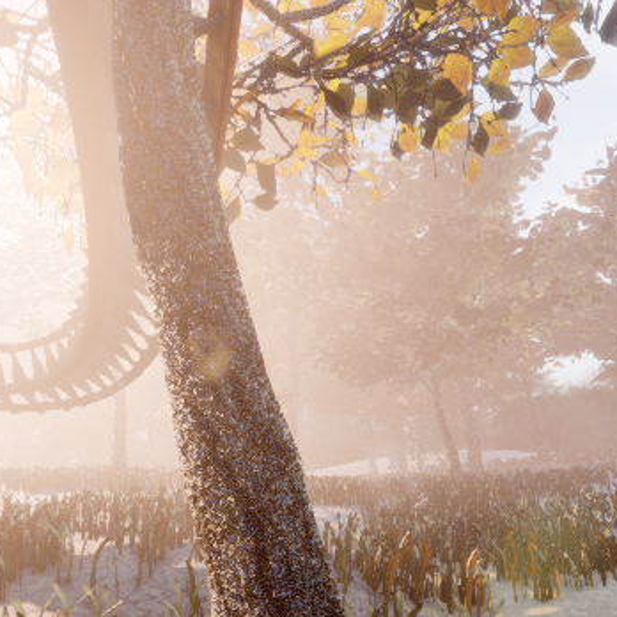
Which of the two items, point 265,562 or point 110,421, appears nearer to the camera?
point 265,562

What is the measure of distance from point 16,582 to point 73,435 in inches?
2005

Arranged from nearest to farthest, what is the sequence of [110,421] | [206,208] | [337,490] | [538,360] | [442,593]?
1. [206,208]
2. [442,593]
3. [337,490]
4. [110,421]
5. [538,360]

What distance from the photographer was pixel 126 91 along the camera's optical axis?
3.59 meters

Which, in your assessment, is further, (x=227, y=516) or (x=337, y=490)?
(x=337, y=490)

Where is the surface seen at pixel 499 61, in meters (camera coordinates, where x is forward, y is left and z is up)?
(9.86, -2.95, 3.74)

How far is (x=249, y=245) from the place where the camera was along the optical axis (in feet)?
126

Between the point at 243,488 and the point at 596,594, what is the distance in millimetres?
10800

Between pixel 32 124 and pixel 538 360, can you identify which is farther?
pixel 538 360

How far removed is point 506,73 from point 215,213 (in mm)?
8066

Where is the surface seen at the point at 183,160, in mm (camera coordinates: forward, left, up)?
(3432, 731, 813)

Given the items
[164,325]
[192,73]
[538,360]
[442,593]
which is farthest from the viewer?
[538,360]

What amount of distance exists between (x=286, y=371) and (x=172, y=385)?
70.6 m

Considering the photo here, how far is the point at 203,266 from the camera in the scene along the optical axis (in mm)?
3250

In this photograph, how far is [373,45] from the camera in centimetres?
951

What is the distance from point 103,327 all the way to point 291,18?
7.35 meters

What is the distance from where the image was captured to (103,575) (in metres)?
10.3

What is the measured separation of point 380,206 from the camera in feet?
160

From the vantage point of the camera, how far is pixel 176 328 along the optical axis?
3.16 metres

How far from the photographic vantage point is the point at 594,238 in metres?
53.6

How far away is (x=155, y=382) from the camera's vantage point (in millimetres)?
65332

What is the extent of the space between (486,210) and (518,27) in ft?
172

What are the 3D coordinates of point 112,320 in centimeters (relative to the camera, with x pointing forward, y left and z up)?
(1205, 420, -32)
